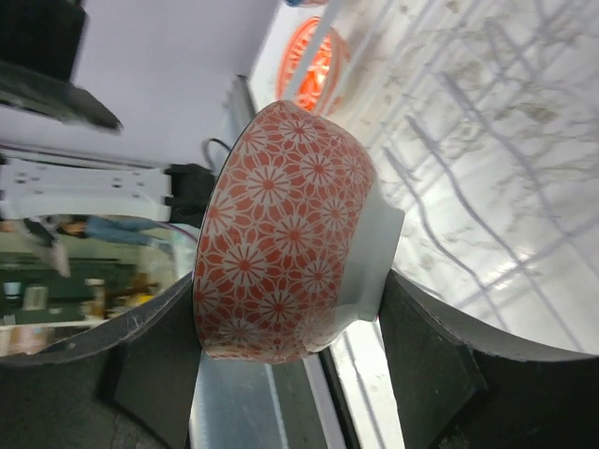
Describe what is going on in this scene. A gripper with two dark fingers is holding a patterned bowl tilted on its side. Beside it is a light-coloured wire rack, with another round, reddish item further back. The background is blurry, with a pale floor and some equipment on the left.
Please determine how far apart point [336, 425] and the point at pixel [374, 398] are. Approximately 75 millimetres.
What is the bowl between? The bowl is between the two dark fingers of the gripper.
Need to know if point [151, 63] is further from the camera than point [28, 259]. No.
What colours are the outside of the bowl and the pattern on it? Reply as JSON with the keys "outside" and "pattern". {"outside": "red", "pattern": "white"}
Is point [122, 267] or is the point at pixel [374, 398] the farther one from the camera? Point [122, 267].
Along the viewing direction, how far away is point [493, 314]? Approximately 253 millimetres.
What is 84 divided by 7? 84 divided by 7 is 12.
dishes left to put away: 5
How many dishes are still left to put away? 5 dishes
